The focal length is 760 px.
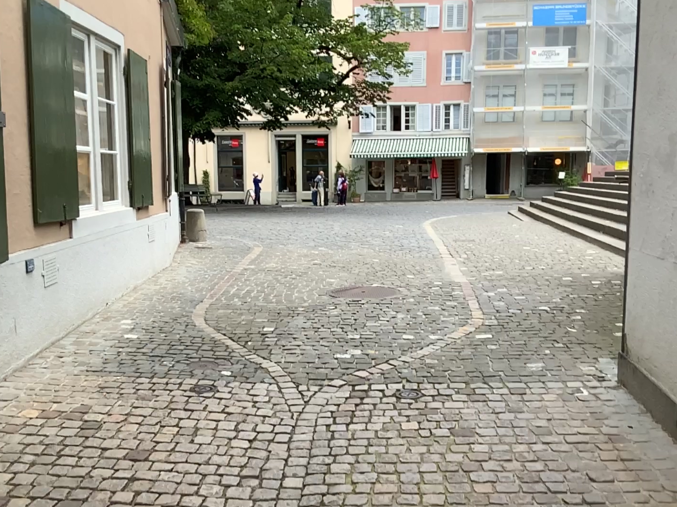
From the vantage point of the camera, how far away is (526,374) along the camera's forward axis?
188 inches

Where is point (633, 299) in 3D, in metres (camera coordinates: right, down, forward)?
(1.56, 0.24, 4.07)

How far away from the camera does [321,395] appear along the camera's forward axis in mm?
4464

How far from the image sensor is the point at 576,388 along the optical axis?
4491 mm

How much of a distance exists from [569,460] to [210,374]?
7.53ft

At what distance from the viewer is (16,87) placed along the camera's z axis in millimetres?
4600

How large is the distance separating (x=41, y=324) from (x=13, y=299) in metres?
0.41

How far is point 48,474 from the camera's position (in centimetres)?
327

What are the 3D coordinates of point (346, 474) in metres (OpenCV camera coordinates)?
(0.04, 0.98, 3.37)

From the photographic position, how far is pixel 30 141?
15.9 ft

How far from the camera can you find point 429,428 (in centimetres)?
391

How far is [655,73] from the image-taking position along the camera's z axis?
12.7 ft

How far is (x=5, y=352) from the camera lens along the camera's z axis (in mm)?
4326

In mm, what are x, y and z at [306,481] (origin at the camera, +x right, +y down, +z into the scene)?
(-136, 993, 3298)
